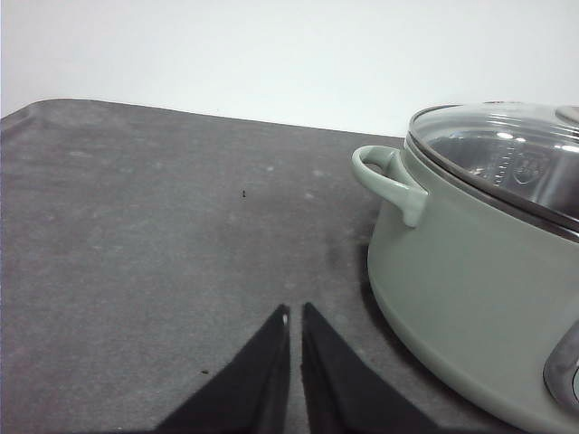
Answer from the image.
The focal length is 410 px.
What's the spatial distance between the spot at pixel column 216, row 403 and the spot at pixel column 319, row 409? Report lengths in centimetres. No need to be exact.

3

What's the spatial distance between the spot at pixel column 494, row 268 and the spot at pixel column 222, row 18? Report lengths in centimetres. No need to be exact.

59

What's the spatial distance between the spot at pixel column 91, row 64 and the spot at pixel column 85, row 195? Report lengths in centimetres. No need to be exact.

35

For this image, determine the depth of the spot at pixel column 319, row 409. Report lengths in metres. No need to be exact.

0.09

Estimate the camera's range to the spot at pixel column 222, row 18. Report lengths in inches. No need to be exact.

25

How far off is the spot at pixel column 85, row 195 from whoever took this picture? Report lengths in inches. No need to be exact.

17

